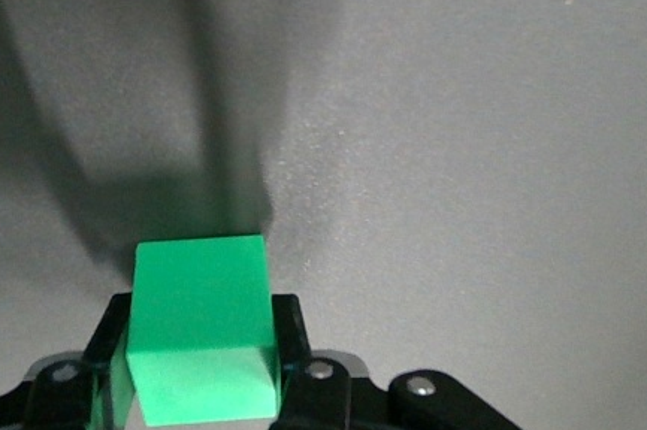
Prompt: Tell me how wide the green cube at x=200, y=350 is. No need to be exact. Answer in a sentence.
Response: The breadth of the green cube at x=200, y=350 is about 3 cm.

